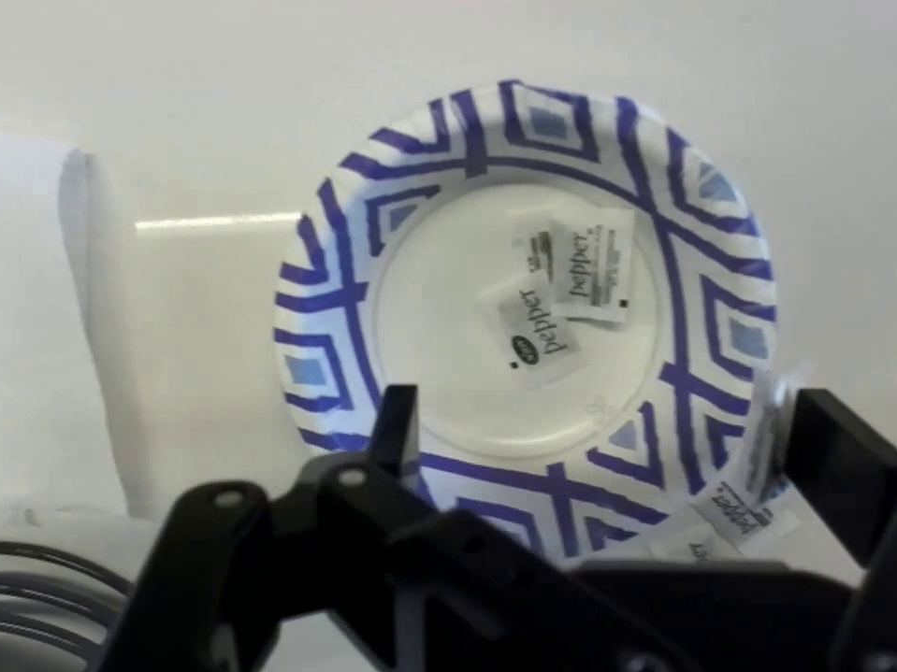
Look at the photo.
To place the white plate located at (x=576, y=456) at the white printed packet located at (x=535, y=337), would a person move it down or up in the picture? up
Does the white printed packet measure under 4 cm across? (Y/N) Y
